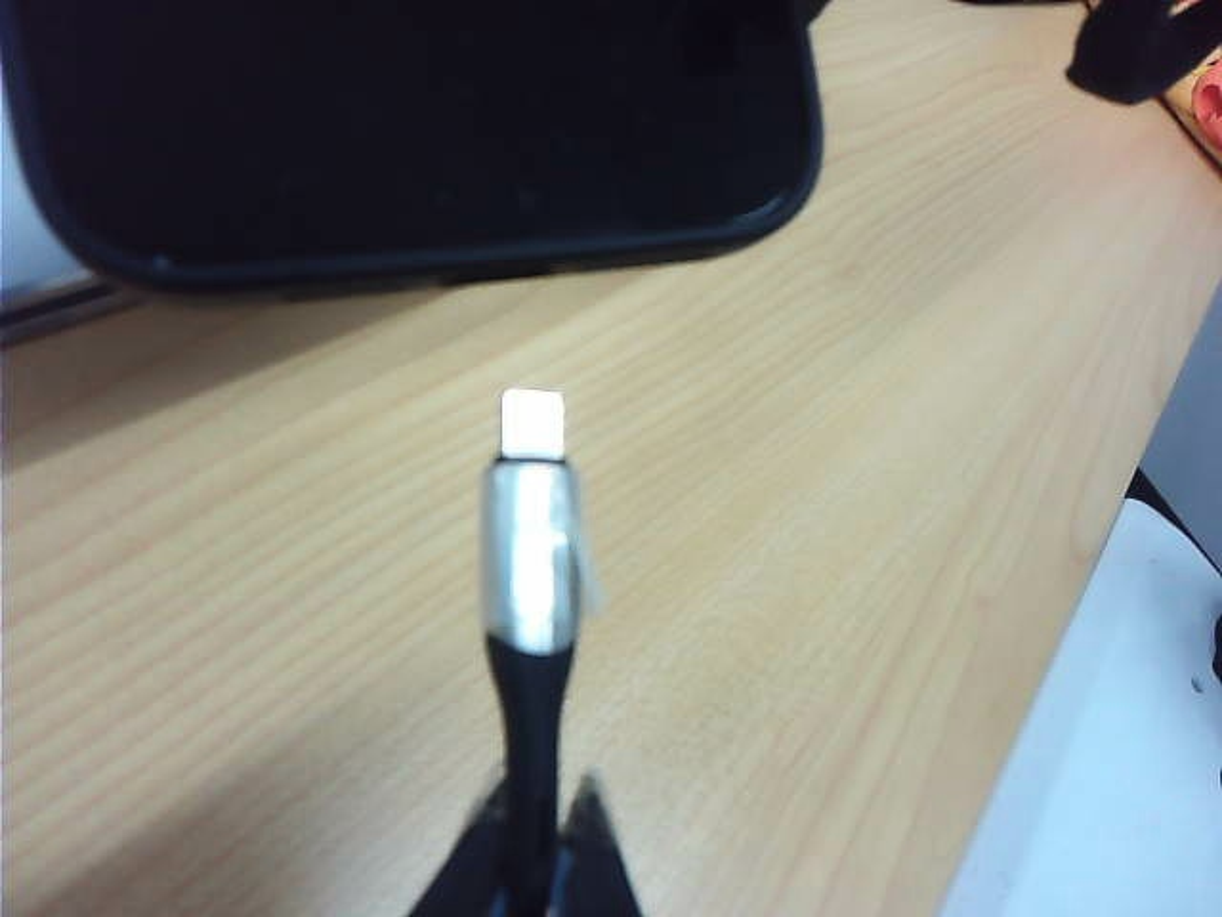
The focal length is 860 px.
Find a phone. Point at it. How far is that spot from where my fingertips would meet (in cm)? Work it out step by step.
Where the fingertips would meet: at (542, 808), depth ≈ 9.5 cm
Phone: at (222, 144), depth ≈ 7.4 cm
Ahead = object depth - fingertip depth = 7.4 - 9.5 = -2.1 cm
Right of the fingertips ≈ -2.5 cm
Down from the fingertips ≈ -6.5 cm
Straight-line distance = √(ahead² + right² + down²) = √((-2.1)² + (-2.5)² + (-6.5)²) = 7.3 cm
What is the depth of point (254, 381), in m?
0.164
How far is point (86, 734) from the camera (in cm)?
12.6
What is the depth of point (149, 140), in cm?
7.1
